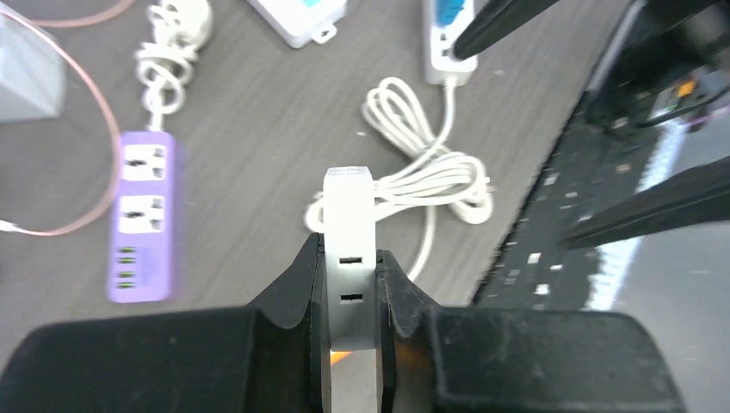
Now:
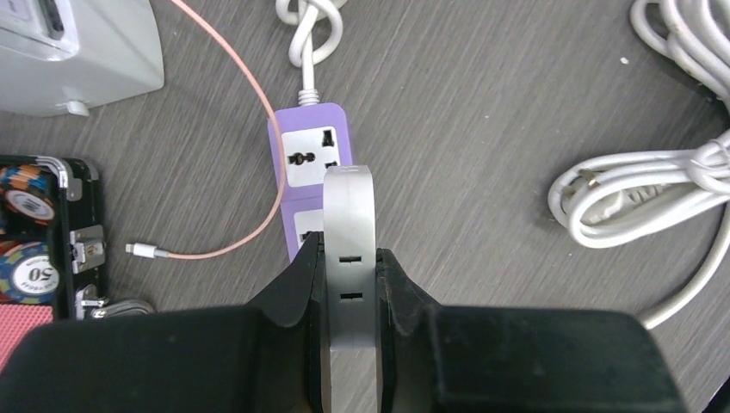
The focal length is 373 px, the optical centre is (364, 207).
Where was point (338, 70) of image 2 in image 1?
[181, 120]
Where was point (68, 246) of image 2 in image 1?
out of view
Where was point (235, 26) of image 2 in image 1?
[117, 87]
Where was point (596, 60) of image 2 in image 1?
[345, 131]
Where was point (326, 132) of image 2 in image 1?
[158, 149]
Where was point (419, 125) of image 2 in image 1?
[230, 158]
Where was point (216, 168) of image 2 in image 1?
[81, 172]
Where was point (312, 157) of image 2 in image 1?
[144, 163]
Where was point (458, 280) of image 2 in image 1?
[246, 266]
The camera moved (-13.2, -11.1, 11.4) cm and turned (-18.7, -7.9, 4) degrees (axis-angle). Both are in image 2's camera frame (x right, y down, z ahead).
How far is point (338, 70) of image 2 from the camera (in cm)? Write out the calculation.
Same point in image 1: (181, 120)
Lens distortion: small
Corrected for the turn = (181, 120) rotated by (18.7, 7.9, -4) degrees = (212, -1)
Shift in x = 212 − 338 = -126 px
Pixels from centre = 212 − 364 = -152 px
Depth = (focal length × move right − pixels from centre × move ahead) / shift = (373 × (-13.2) − (-152) × 11.4) / (-126) = (-4923.6 − (-1732.8)) / (-126) = -3190.8 / (-126) = 25.3 cm
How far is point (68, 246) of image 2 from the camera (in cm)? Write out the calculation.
Same point in image 1: out of view, so can't triangulate
Estimated depth ≈ 23.2 cm
